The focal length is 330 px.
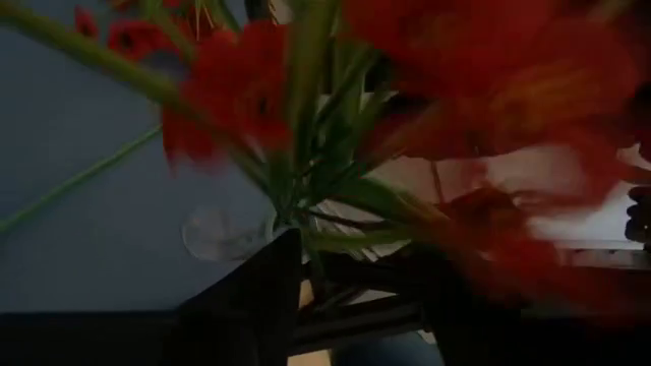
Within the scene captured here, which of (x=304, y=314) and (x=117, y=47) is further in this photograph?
(x=117, y=47)

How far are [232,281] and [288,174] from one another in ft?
0.124

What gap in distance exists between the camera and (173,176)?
0.305m

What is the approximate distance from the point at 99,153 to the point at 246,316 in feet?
0.909

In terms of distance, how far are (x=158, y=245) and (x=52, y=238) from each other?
74 millimetres

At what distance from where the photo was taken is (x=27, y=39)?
24.5cm

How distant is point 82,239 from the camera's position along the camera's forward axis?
253 mm

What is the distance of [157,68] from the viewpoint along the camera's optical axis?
0.998ft

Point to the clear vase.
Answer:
(222, 234)

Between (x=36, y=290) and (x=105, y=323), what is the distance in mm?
276

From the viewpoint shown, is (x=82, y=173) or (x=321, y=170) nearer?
(x=321, y=170)

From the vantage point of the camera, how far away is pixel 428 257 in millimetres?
89

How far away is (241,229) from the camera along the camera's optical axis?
343 millimetres

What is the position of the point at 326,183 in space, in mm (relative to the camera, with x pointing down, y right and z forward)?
(-1, -1, 98)

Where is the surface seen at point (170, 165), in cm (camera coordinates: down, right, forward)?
(-1.9, -14.5, 30.3)

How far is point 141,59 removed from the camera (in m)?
0.297

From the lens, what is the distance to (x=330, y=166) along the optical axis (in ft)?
0.310

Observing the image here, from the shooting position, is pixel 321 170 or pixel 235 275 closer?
pixel 235 275
